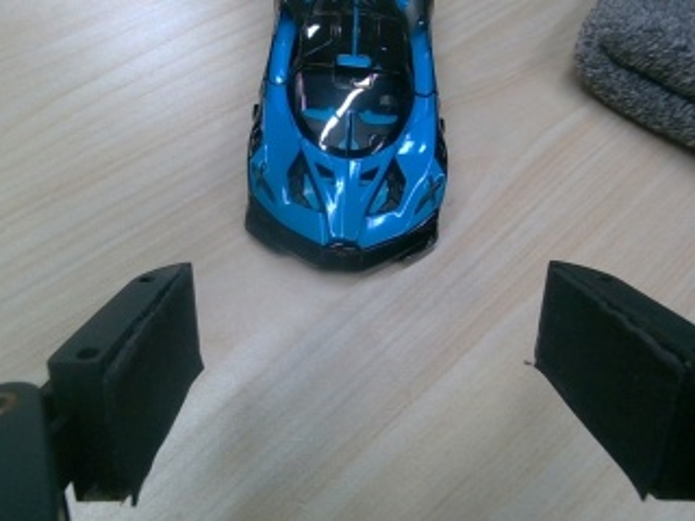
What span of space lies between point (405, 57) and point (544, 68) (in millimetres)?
86

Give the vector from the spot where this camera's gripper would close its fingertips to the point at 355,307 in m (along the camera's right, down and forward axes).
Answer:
(-0.001, 0.008, 0.045)

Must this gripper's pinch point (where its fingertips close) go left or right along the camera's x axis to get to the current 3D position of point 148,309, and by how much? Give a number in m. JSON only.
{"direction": "left", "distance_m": 0.037}

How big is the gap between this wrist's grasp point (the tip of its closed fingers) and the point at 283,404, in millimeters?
51

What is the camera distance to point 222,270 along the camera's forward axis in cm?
15.9

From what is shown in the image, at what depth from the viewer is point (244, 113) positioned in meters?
0.191

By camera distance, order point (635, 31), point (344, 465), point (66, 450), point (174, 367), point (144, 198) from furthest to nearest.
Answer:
1. point (635, 31)
2. point (144, 198)
3. point (344, 465)
4. point (174, 367)
5. point (66, 450)

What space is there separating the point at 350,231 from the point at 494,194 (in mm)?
68

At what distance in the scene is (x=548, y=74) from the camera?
21.9 cm

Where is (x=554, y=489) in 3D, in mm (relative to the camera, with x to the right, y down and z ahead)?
(60, 67, 140)

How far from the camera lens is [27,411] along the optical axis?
5.9 cm

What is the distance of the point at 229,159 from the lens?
18.0 centimetres

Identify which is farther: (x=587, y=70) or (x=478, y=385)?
(x=587, y=70)

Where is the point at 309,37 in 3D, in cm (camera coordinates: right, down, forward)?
(-1.4, -8.2, 17.2)

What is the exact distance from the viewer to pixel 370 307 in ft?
0.523

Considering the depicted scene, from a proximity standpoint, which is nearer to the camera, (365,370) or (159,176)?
(365,370)

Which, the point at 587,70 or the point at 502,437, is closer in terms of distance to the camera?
the point at 502,437

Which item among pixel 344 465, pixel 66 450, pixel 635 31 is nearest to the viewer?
pixel 66 450

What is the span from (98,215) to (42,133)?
4.6cm

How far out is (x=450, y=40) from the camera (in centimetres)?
22.4

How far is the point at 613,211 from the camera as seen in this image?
0.617ft

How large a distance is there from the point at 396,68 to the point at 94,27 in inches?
5.51

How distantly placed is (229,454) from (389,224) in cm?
8.5

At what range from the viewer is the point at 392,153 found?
0.517 ft

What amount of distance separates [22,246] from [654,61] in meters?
0.251

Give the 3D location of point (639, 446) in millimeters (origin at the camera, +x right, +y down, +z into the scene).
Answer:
(44, 28, 73)

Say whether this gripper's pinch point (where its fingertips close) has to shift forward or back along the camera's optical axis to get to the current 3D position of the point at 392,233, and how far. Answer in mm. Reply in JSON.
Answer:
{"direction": "forward", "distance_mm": 38}
